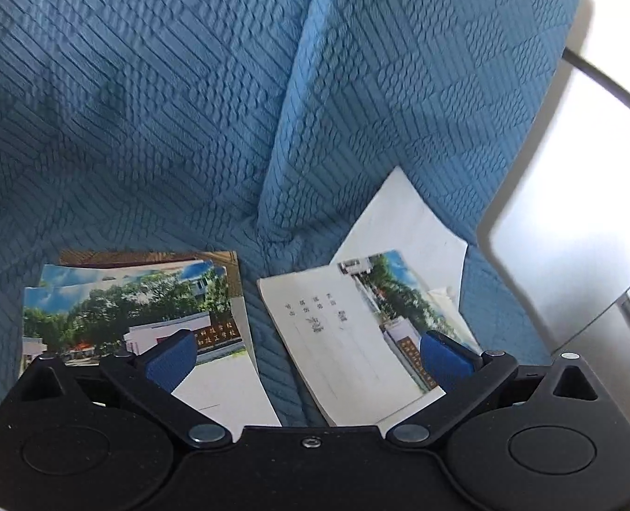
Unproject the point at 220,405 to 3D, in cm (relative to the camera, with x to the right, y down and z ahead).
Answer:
(-6.6, 10.5, 22.1)

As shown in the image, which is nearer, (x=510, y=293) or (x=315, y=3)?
(x=315, y=3)

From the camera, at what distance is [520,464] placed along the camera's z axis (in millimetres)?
46

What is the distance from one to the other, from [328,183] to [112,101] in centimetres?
26.1

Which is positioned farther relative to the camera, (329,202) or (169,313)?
(329,202)

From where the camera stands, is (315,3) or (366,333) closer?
(315,3)

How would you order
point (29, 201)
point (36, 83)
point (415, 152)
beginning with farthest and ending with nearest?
point (415, 152) → point (29, 201) → point (36, 83)

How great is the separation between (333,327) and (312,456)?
0.30 m

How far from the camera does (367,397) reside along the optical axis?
12.14 inches

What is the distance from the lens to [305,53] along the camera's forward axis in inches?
11.23

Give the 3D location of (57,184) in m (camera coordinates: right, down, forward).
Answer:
(-0.301, -0.082, 0.320)

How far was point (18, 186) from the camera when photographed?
0.959 feet

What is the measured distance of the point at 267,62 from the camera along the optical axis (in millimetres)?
302

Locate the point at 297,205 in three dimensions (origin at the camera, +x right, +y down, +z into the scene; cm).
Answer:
(-2.0, -5.7, 39.4)

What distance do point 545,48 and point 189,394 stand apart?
21.99 inches

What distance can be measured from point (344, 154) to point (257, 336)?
0.22 meters

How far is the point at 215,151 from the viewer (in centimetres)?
36.4

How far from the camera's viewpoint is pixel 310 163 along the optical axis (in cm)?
36.2

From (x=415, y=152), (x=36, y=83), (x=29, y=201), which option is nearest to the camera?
(x=36, y=83)

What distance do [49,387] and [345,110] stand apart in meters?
0.34

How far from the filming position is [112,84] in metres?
0.28

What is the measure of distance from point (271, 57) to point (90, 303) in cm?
27.7

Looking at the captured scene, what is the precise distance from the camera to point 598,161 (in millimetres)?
399
